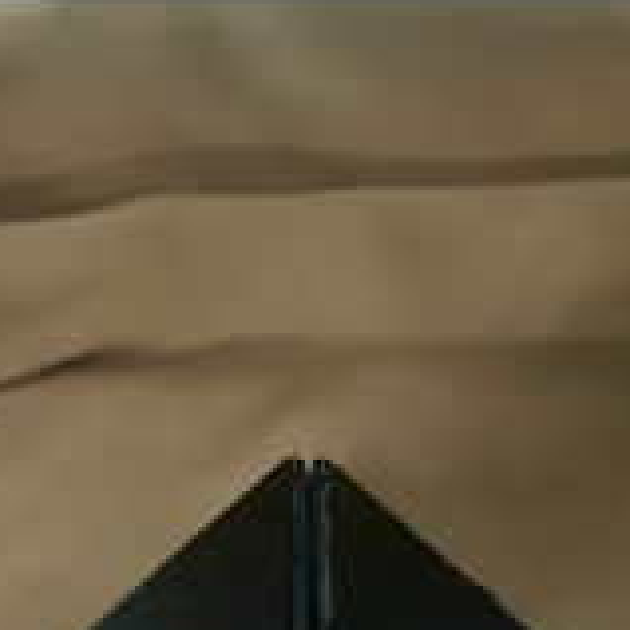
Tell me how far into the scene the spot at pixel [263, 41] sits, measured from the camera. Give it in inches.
9.9
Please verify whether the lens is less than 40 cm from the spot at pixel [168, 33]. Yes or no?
Yes.
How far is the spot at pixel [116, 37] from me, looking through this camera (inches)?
9.1
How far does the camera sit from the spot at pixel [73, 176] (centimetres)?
22.7
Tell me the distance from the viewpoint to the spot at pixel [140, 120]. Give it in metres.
0.235
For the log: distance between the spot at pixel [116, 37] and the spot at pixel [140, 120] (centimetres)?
2.0
